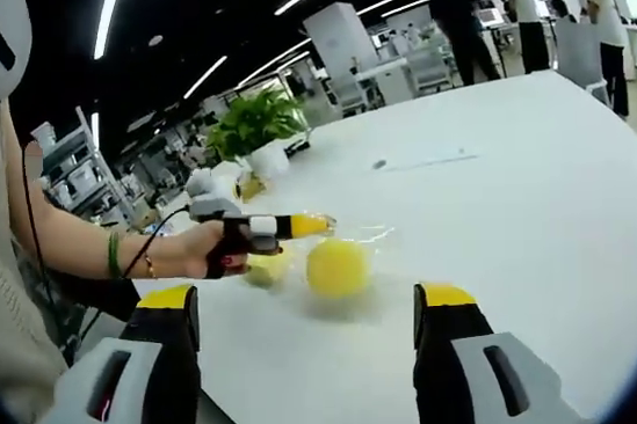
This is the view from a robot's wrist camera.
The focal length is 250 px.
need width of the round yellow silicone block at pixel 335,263 About 7.5cm.
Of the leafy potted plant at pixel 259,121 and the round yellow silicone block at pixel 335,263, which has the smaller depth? The round yellow silicone block.
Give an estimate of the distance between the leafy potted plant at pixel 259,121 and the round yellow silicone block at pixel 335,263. About 66.0cm.
